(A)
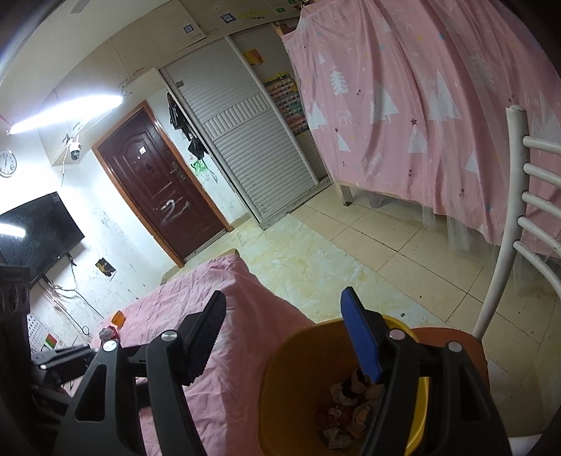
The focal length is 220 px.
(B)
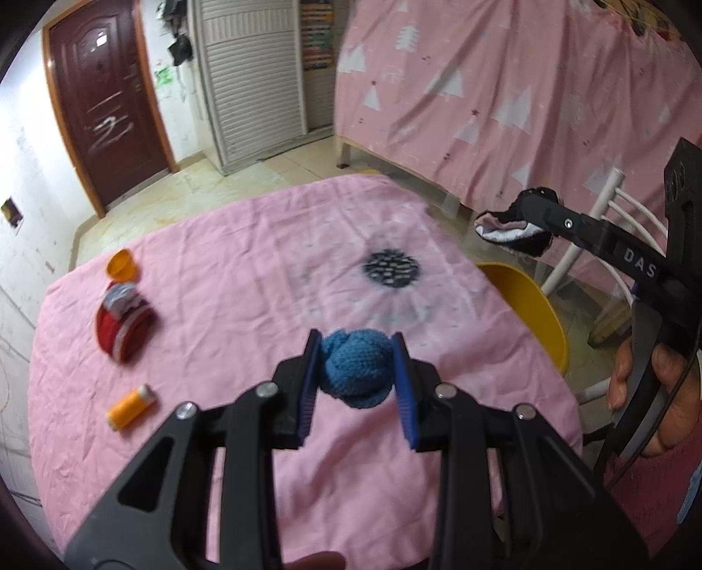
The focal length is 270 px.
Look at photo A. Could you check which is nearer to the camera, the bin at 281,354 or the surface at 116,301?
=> the bin at 281,354
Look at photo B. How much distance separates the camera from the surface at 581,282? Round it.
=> 3 feet
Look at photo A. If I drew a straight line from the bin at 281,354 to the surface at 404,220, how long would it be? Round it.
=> 4 feet
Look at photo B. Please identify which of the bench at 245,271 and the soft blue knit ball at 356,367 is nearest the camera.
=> the soft blue knit ball
